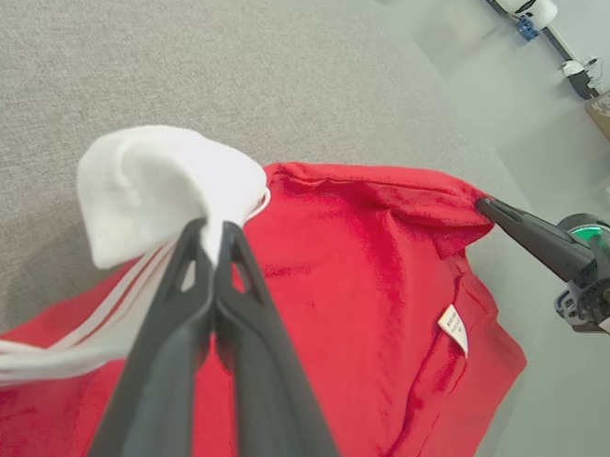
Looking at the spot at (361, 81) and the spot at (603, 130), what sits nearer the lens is the spot at (361, 81).
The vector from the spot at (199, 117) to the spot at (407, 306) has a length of one hundred eighty-five millimetres.
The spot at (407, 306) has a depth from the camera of three hundred twenty-four millimetres.
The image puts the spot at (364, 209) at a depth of three hundred twenty-nine millimetres.
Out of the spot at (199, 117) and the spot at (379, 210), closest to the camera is the spot at (199, 117).
